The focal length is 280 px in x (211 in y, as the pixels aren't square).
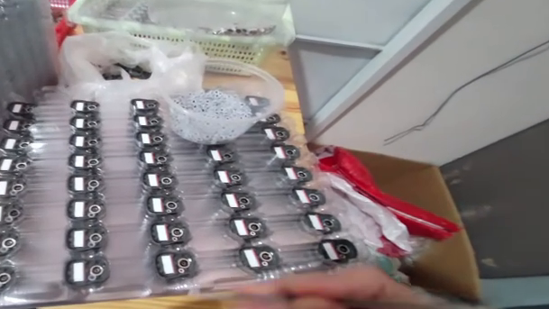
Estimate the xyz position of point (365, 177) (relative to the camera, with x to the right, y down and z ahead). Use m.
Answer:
(0.221, 0.089, 0.922)

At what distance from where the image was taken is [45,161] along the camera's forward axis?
221mm

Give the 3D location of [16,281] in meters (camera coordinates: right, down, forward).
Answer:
(-0.178, 0.123, 0.143)

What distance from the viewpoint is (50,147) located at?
23.4 centimetres

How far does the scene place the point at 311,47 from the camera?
843 mm

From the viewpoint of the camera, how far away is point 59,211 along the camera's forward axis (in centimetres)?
19.4

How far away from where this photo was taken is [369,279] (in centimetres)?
14.8

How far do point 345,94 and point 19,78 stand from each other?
0.781 metres

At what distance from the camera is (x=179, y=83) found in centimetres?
40.4

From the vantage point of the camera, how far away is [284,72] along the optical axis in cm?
68.6

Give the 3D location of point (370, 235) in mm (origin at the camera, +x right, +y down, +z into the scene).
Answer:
(240, 293, 903)

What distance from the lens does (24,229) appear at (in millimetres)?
172

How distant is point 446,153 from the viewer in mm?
1134
